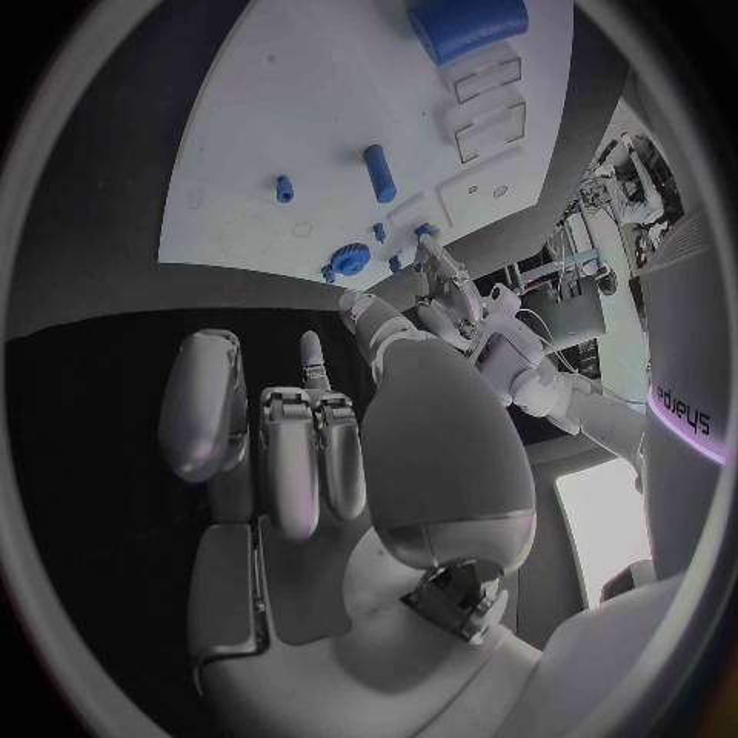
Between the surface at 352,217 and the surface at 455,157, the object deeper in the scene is the surface at 352,217.
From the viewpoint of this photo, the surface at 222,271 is 21.8 centimetres away.
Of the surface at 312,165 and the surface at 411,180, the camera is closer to the surface at 312,165.
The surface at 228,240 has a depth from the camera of 17.3 centimetres.
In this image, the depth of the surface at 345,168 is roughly 13.7 centimetres.
